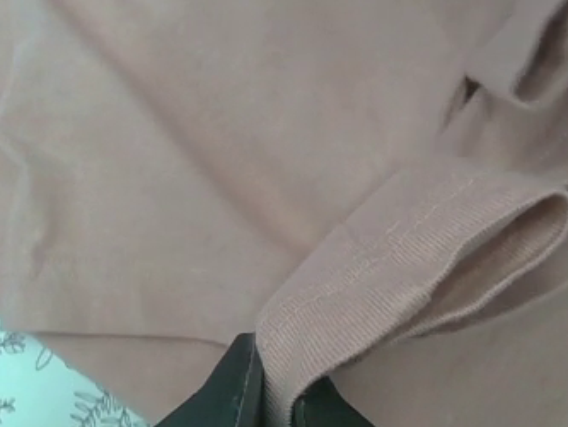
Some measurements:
<question>What's the camera's distance to point (70, 46), in cm? Leave out the unit.</question>
<answer>26.5</answer>
<question>I wonder if point (333, 359) is further away from the camera than point (50, 195).</question>
<answer>no</answer>
<question>Quick one: depth of point (410, 402), in cm? Leave out the unit.</question>
<answer>19.3</answer>
<question>the depth at point (243, 246), in cm? Leave out the unit.</question>
<answer>23.1</answer>
<question>Any idea how far point (243, 246) is from point (333, 359), in cm? Leave out the unit.</question>
<answer>12.0</answer>
<question>Along the viewing direction, how far away is point (272, 84), in cm? Leave out the unit.</question>
<answer>24.2</answer>
